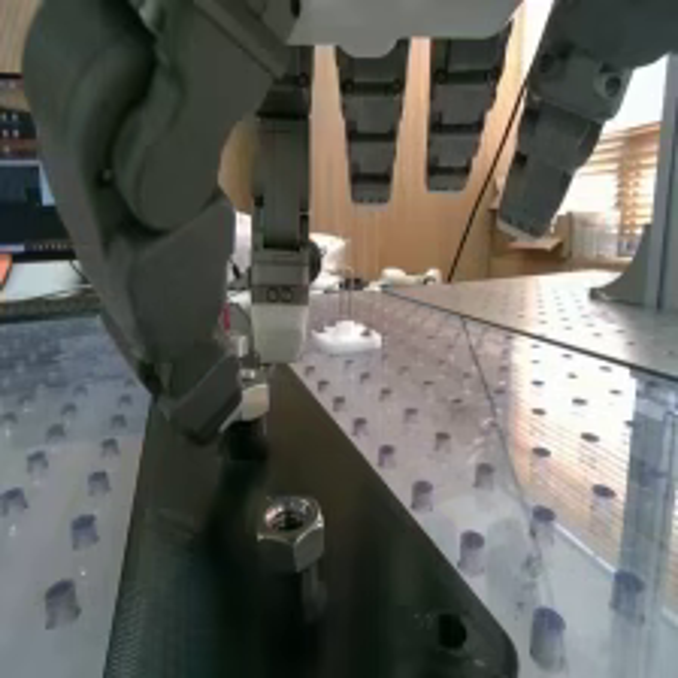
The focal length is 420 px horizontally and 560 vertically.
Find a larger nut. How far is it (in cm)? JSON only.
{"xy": [292, 534], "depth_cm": 7.7}
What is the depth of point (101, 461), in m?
0.154
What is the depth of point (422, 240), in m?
3.059
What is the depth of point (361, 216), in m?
2.829
